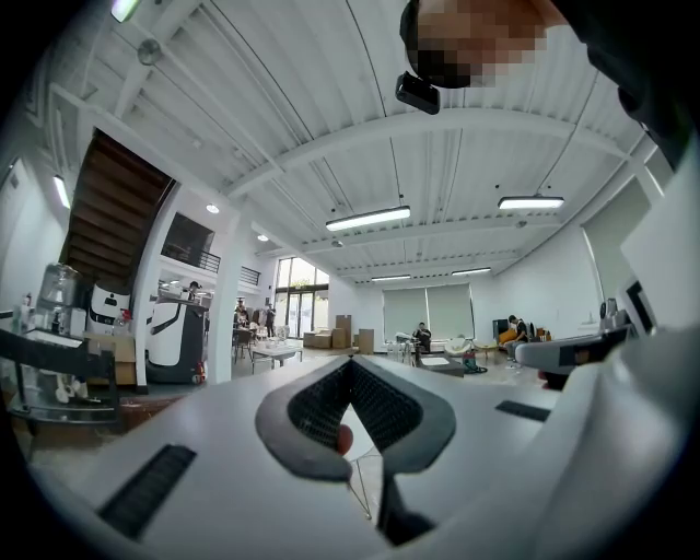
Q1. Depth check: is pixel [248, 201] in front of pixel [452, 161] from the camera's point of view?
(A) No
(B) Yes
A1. (A)

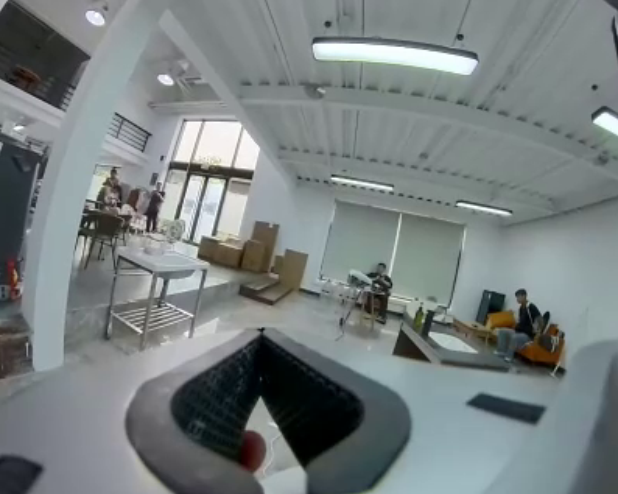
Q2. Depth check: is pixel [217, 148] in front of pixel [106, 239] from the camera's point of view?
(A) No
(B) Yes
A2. (A)

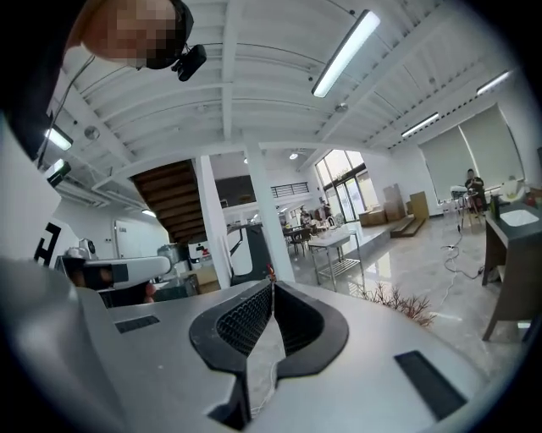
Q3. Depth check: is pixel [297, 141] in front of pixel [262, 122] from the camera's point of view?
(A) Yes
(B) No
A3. (B)

